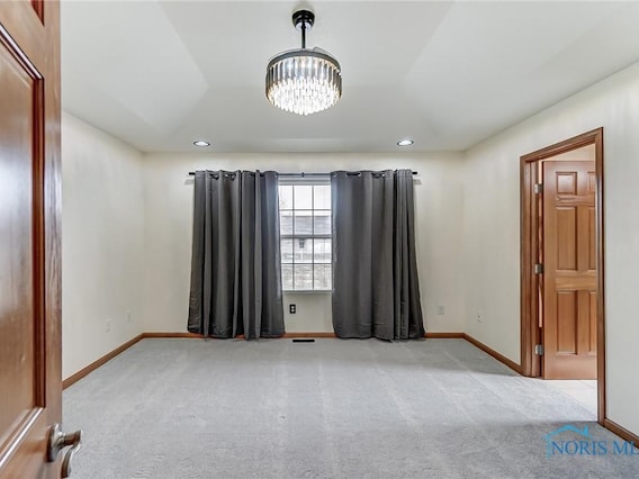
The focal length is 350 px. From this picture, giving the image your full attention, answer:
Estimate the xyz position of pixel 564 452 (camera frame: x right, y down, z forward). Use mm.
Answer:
(1430, 1249, 2119)

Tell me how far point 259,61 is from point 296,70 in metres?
0.79

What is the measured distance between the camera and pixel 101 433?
2189mm

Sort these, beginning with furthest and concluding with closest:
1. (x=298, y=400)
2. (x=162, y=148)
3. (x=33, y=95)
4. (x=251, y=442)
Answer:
(x=162, y=148), (x=298, y=400), (x=251, y=442), (x=33, y=95)

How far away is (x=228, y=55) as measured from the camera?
7.89 feet

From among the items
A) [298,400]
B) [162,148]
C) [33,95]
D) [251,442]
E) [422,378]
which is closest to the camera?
[33,95]

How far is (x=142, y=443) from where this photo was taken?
82.4 inches

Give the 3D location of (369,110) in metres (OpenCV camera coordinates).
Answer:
(0.45, -1.18, 3.25)

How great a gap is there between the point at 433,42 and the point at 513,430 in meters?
2.57

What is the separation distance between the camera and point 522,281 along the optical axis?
3.29 metres

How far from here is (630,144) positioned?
2.24 m

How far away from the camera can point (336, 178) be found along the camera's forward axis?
4.30m

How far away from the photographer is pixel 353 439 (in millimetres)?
2188

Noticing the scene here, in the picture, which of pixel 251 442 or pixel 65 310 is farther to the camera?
pixel 65 310

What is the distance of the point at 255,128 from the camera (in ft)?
11.5

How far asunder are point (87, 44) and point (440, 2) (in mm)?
2086

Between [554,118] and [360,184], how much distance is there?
199cm

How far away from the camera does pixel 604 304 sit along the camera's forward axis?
2417mm

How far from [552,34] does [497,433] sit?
242 cm

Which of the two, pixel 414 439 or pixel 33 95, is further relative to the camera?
pixel 414 439

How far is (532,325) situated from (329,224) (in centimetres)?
239

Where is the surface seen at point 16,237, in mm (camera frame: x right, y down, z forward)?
(-547, -3, 612)

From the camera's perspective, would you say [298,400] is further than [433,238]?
No
